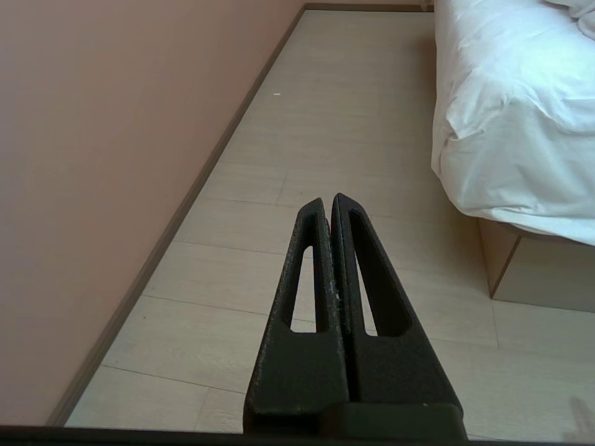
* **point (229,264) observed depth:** 111.2 cm.
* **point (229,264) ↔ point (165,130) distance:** 40.6 cm.
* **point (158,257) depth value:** 112.0 cm.
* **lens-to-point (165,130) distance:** 110.4 cm.
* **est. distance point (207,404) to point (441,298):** 60.4 cm.
